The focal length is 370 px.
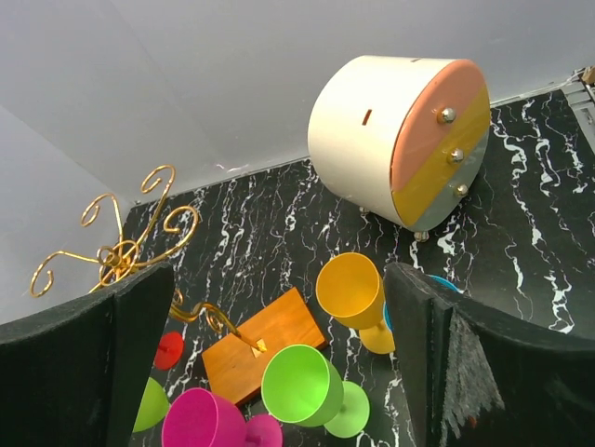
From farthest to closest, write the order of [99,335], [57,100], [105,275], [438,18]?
[57,100], [438,18], [105,275], [99,335]

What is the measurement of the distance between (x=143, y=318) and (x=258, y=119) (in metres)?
0.765

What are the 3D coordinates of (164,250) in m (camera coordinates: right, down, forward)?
(-0.333, 0.059, 0.907)

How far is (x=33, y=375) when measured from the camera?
0.066 m

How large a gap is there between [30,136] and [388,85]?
88.2 centimetres

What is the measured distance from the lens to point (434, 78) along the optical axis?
1.450ft

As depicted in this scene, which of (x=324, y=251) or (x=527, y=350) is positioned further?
(x=324, y=251)

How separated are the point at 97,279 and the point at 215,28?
71.6cm

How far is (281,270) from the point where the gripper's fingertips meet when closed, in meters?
0.566

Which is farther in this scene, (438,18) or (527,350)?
(438,18)

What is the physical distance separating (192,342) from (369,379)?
0.358m

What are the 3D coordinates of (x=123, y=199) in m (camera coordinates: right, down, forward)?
(-0.530, -0.082, 1.101)

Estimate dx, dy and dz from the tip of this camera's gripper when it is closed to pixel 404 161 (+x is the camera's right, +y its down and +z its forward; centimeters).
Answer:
(14.1, -9.8, 30.5)

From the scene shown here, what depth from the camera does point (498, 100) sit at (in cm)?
70.7

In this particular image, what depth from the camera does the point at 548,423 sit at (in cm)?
6.1

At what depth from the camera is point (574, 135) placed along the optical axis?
0.595 m

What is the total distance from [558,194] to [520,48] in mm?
281

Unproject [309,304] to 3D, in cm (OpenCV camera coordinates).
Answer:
(1.9, 13.6, 64.0)

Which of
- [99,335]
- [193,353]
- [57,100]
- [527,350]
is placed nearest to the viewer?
[527,350]

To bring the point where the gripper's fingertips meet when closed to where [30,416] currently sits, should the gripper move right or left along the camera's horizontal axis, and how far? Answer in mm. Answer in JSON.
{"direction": "left", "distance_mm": 41}

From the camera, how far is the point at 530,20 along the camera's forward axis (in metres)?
0.602

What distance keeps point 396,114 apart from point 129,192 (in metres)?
0.889

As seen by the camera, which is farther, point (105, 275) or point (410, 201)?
point (410, 201)

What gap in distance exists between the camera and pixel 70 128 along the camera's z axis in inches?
35.43

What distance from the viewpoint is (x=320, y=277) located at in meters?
0.463

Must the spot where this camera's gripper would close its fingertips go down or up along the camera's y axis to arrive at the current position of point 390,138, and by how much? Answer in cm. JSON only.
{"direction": "up", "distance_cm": 12.5}

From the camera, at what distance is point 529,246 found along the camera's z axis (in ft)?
1.741
